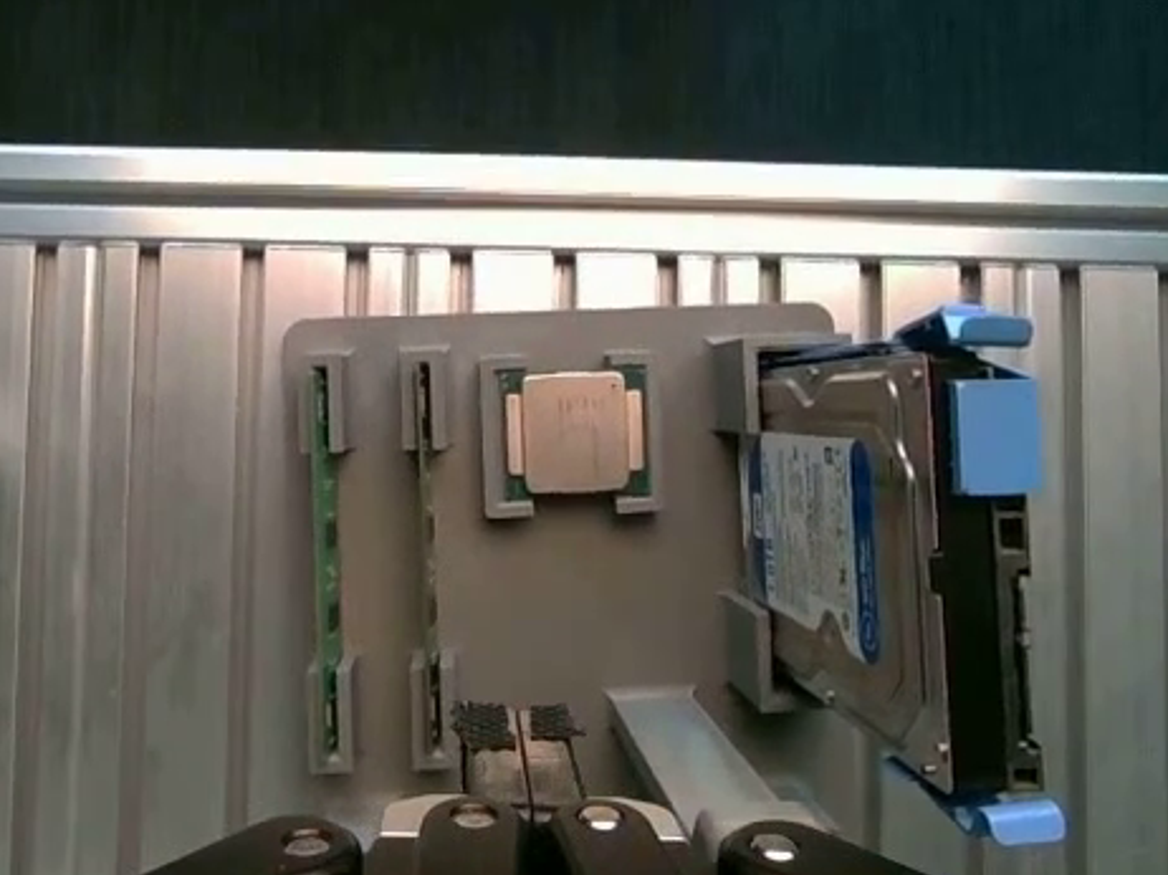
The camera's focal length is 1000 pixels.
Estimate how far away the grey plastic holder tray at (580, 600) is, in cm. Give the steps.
Physical size ≈ 14.6 cm
Opposite edges: (558, 314), (571, 709)
Size in pixels = √((571 - 558)² + (709 - 314)²) = 395 px
Distance from the camera = focal length · physical size / size in pixels = 1000 · 14.6 / 395 = 37.0 cm
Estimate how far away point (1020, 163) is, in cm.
128.4
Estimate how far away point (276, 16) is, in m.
1.256
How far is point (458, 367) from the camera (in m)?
0.374
